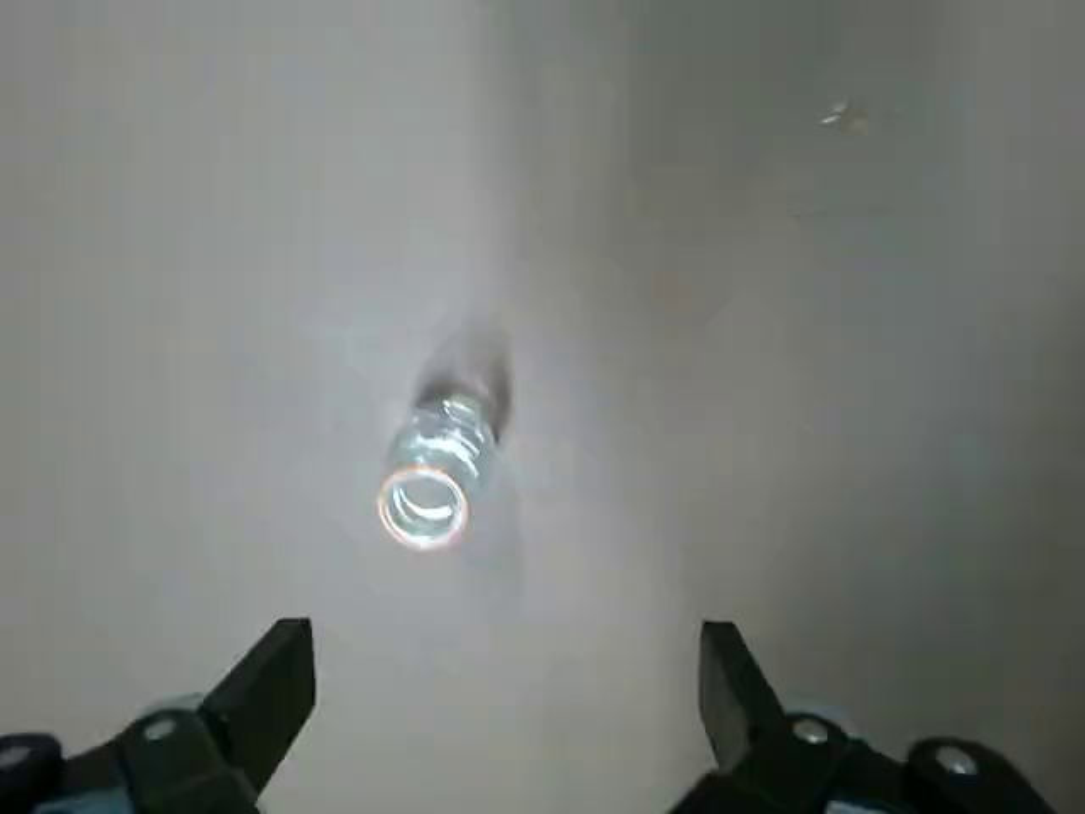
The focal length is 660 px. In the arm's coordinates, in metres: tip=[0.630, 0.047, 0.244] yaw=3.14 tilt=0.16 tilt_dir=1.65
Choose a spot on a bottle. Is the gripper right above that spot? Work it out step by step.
Bottle: at (443, 453)
Spot straight below the gripper: (532, 385)
Offset right in the picture: about -0.045 m
Offset up in the picture: about -0.022 m
Picture right, in the arm's axes = (cos(yaw), sin(yaw)) = (cos(3.14), sin(3.14)) = (-1.000, 0.002)
Picture up, in the arm's axes = (-sin(yaw), cos(yaw)) = (-0.002, -1.000)
Move = offset right * picture right + offset up * picture up = -0.045 * (-1.000, 0.002) + (-0.022) * (-0.002, -1.000) = (0.045, 0.022) m
Goal = tip + move = (0.630, 0.047) + (0.045, 0.022) = (0.675, 0.069) m
Distance to move = sqrt(0.045^2 + 0.022^2) = 0.050 m
Lined up (within 0.02 m)? 0.050 >= 0.02, so no
